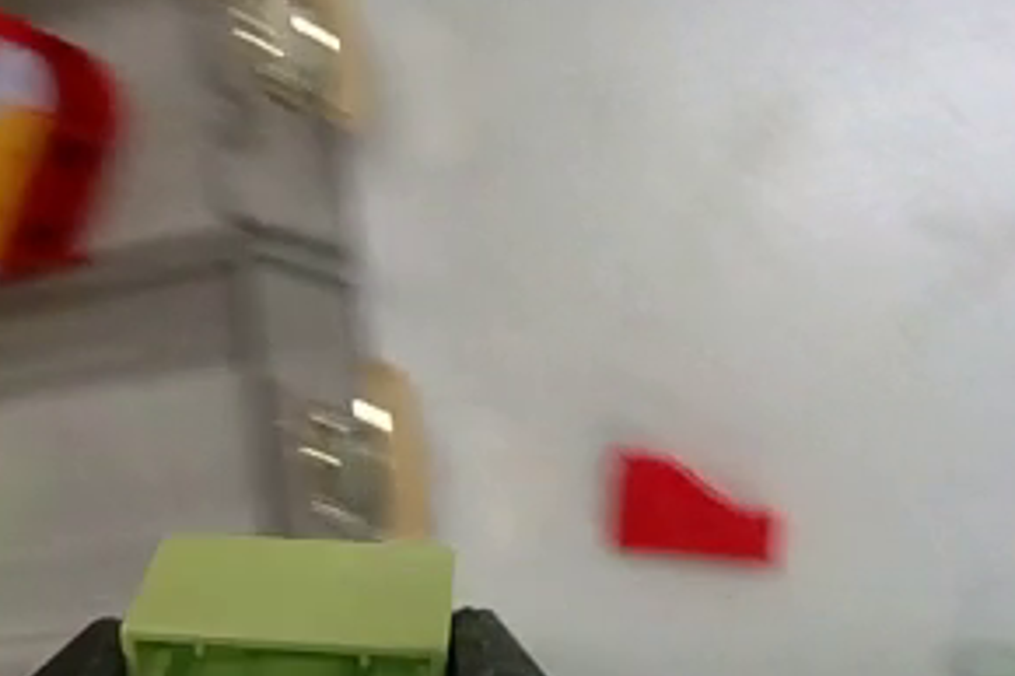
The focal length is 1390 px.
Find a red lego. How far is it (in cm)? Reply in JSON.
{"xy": [670, 509], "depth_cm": 26.4}
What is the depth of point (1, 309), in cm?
32.0
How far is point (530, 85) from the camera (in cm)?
28.5
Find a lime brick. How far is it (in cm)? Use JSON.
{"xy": [288, 663], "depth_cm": 12.7}
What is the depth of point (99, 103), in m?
0.30
